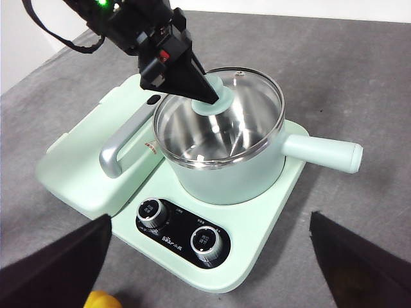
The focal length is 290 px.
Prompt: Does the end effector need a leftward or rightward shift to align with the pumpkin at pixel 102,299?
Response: Left, that's it.

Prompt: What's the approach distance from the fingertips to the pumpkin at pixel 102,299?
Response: It's 14.6 cm.

